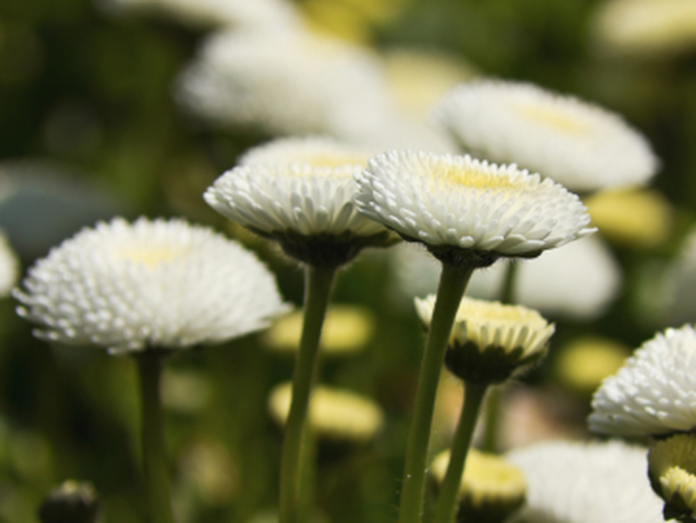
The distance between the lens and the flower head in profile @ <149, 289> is 24.2 centimetres.
